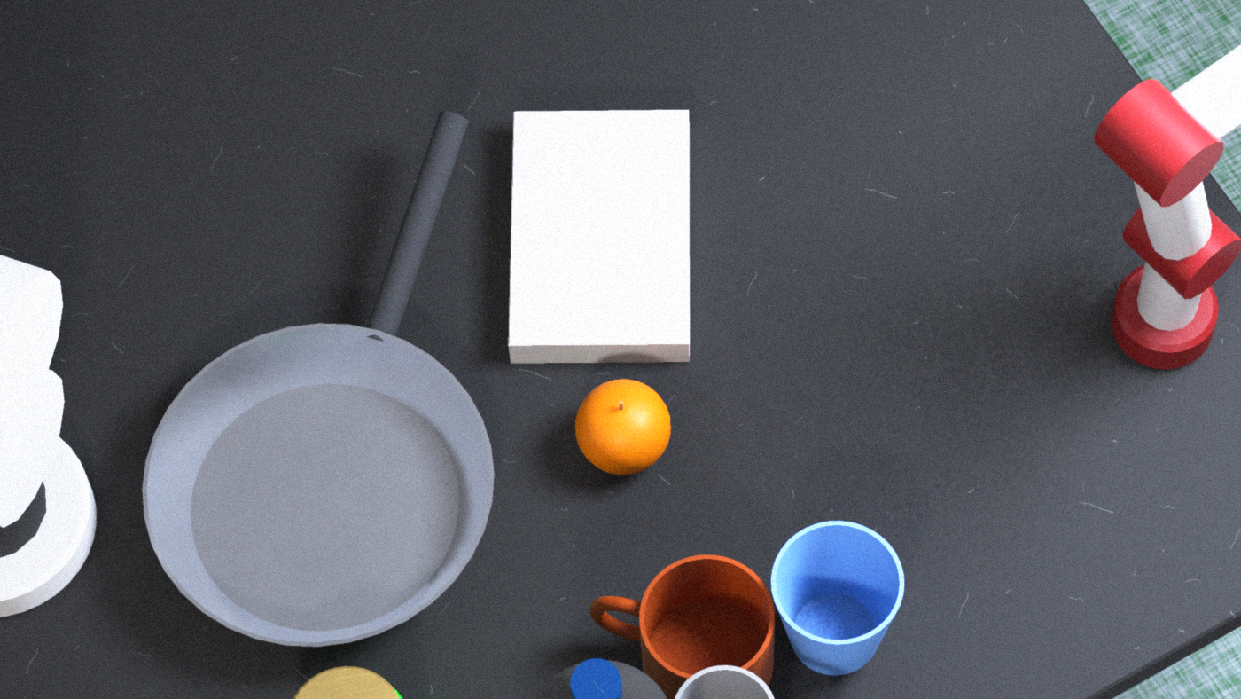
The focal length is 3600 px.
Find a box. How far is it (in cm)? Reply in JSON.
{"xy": [600, 237], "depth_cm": 254.1}
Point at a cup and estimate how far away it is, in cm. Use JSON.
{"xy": [837, 594], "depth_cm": 244.6}
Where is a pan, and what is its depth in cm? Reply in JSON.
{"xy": [325, 466], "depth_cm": 249.9}
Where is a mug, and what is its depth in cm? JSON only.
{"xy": [697, 621], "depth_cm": 244.1}
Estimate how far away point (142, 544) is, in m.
2.483
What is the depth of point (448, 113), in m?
2.537
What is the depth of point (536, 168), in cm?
256.7
